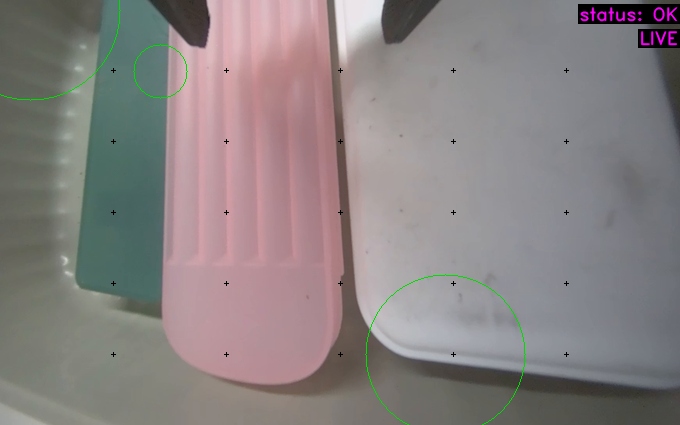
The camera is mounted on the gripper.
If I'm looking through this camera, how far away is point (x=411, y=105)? Point (x=411, y=105) sits 101 mm from the camera.
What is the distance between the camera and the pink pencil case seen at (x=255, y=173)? The pink pencil case seen at (x=255, y=173) has a depth from the camera of 110 mm.
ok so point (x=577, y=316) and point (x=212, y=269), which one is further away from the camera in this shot Comparing point (x=577, y=316) with point (x=212, y=269), the object at greater depth is point (x=212, y=269).
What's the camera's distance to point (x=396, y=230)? The depth of point (x=396, y=230) is 100 mm.
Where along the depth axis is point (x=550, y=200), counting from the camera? The distance from the camera to point (x=550, y=200) is 87 mm.
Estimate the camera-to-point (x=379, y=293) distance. The estimated depth of point (x=379, y=293) from the camera is 101 mm.
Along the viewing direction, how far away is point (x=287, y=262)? In camera coordinates, point (x=287, y=262) has a depth of 102 mm.
